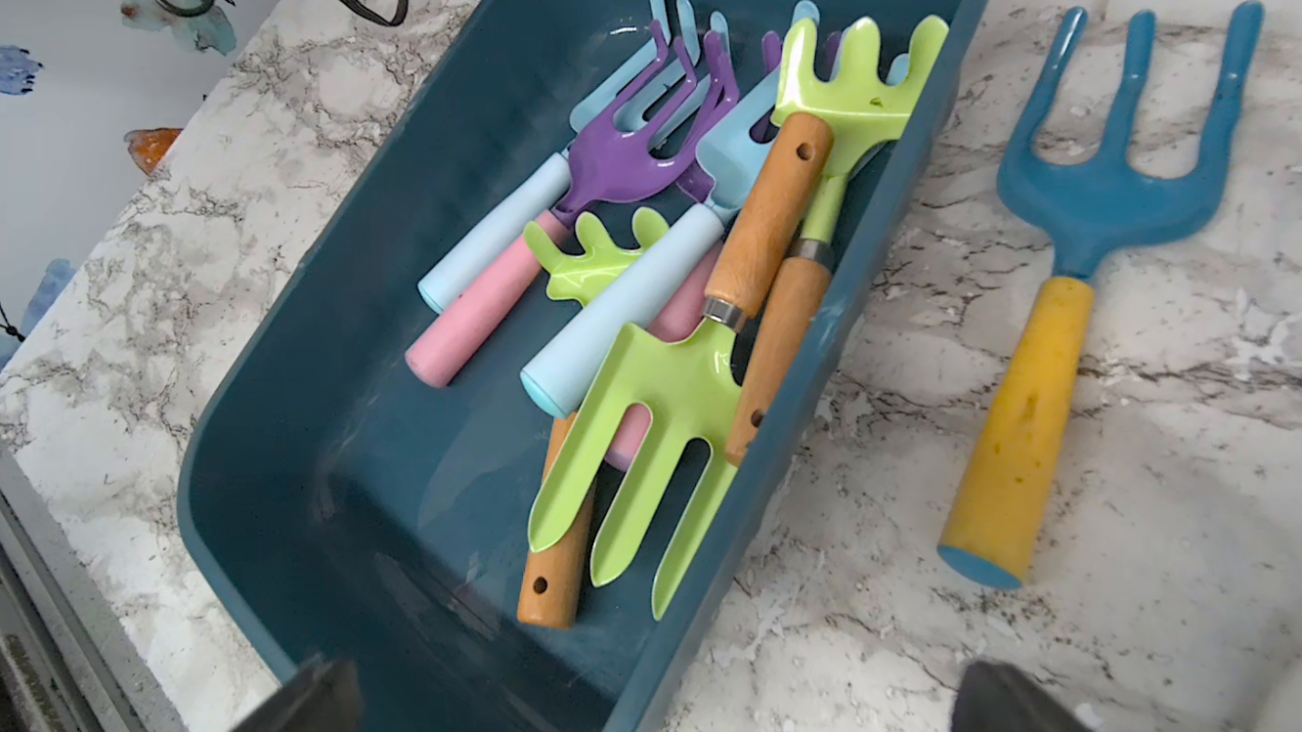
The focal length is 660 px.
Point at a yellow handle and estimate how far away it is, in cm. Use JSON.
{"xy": [994, 521], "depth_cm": 20.1}
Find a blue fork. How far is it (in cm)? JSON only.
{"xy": [1105, 207], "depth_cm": 23.8}
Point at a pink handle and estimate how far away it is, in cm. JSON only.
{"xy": [459, 329], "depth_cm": 31.4}
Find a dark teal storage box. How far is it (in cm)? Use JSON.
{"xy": [362, 484], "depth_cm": 33.5}
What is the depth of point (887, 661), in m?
0.218
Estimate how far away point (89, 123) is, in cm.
59.9
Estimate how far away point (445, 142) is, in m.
0.344
